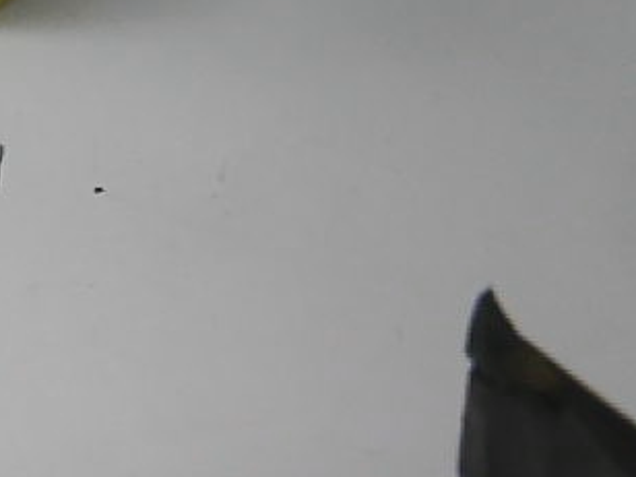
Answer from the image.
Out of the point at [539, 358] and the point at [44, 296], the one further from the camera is the point at [44, 296].
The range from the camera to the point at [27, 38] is 344 mm.
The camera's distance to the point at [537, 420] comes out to 97 mm.
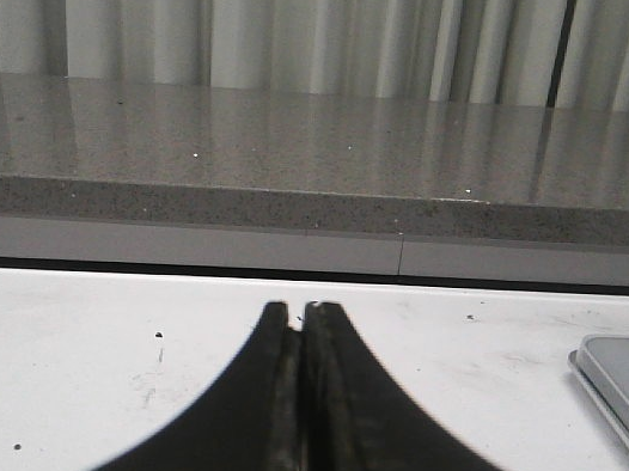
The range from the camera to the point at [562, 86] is 1157 mm.
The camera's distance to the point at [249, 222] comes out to 579 mm.
